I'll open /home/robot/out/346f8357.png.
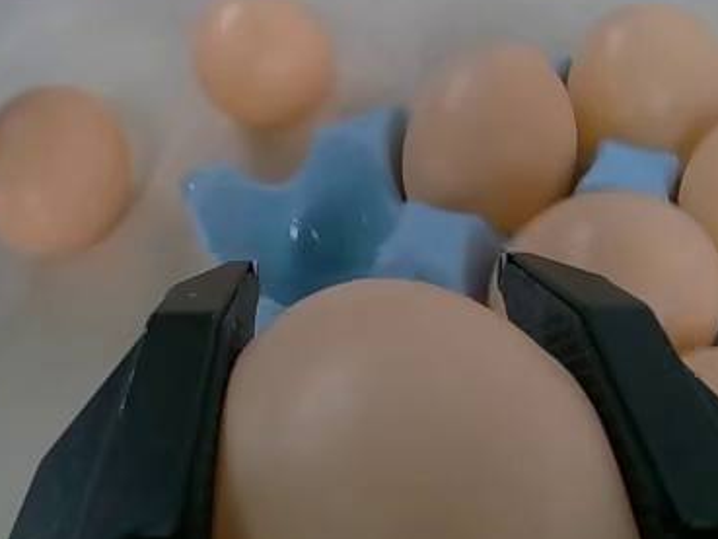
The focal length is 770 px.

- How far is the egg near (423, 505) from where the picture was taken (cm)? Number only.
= 6.3
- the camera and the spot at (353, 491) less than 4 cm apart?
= No.
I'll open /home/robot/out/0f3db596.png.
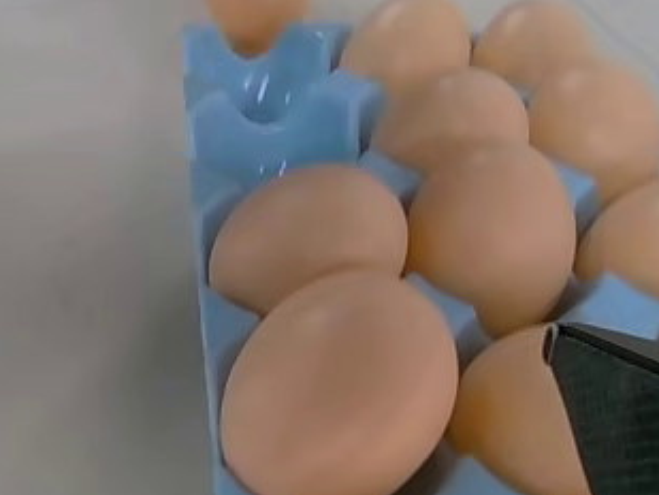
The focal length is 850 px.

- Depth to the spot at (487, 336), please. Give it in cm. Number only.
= 19.9
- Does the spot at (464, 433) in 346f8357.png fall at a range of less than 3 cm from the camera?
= No.
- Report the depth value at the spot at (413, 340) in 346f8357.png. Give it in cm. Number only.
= 7.3
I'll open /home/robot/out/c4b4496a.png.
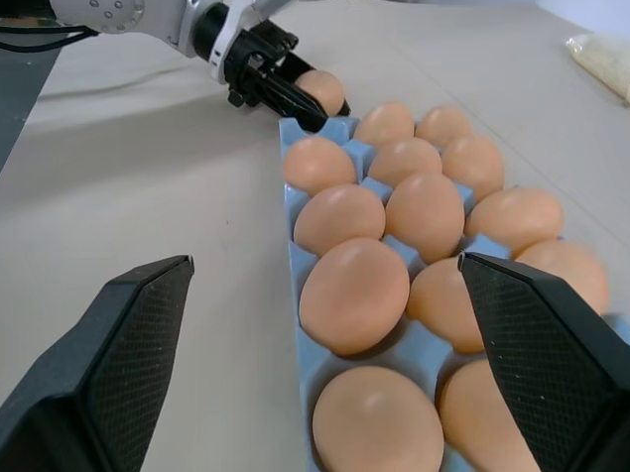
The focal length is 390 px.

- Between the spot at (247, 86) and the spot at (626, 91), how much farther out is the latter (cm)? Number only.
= 14.0
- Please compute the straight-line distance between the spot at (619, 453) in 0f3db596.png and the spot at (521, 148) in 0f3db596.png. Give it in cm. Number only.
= 13.4
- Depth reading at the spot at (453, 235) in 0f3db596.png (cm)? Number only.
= 20.0
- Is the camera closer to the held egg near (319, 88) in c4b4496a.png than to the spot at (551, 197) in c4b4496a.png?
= No.
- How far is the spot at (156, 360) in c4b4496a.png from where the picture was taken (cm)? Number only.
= 7.7
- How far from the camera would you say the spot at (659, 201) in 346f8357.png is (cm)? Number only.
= 14.5
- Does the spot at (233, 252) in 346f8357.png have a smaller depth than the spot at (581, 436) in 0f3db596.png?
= No.
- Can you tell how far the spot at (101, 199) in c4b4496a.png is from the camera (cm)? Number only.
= 25.4
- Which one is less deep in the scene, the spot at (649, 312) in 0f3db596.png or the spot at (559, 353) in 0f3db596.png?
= spot at (559, 353) in 0f3db596.png
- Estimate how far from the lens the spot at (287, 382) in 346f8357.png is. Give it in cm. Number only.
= 7.2
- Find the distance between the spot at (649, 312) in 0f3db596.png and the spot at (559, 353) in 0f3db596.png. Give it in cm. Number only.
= 10.2
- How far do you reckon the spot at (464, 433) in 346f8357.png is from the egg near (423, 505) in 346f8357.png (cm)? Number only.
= 0.7
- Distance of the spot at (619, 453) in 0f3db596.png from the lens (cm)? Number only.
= 9.1
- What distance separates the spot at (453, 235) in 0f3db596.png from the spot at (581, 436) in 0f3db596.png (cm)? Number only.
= 10.2
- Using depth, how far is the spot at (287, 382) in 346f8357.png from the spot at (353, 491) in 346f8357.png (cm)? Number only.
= 1.3
